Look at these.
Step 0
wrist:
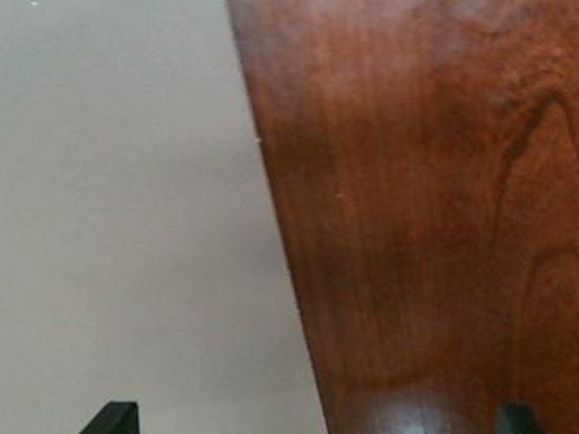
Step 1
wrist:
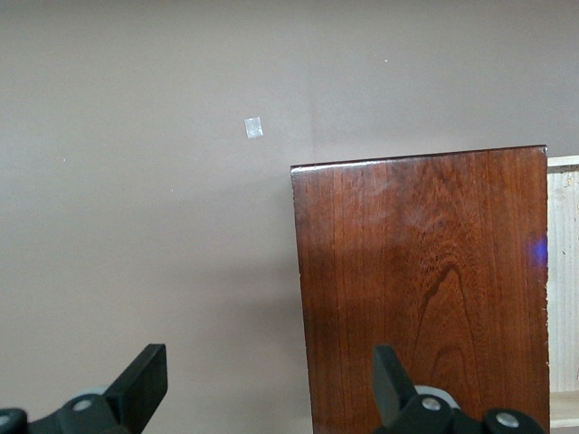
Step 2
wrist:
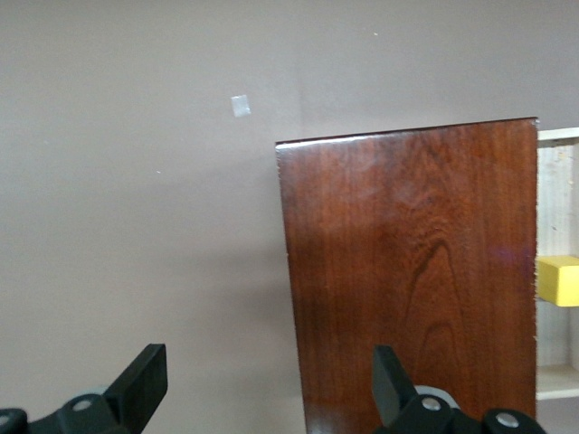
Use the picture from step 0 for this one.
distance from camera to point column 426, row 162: 32.1 cm
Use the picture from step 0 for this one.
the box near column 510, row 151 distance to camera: 31.4 cm
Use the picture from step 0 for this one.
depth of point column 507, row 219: 32.8 cm
